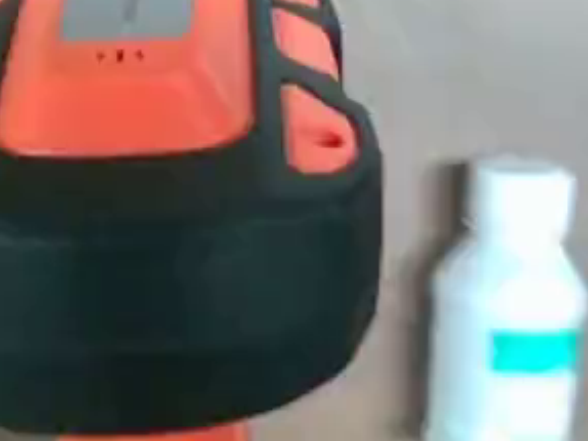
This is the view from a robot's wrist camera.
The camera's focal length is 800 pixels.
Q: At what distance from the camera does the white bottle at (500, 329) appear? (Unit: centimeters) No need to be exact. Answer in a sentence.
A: Looking through the camera, the white bottle at (500, 329) is about 24 cm away.
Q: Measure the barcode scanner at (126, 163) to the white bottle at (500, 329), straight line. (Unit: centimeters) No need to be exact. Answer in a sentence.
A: The distance separating the barcode scanner at (126, 163) and the white bottle at (500, 329) is roughly 18 cm.
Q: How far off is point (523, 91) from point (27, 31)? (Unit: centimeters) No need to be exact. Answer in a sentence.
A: Measured in 3D, the distance from point (27, 31) to point (523, 91) is 20 cm.
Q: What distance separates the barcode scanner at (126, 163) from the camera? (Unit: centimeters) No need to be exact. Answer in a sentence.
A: The image puts the barcode scanner at (126, 163) at a depth of 8 cm.
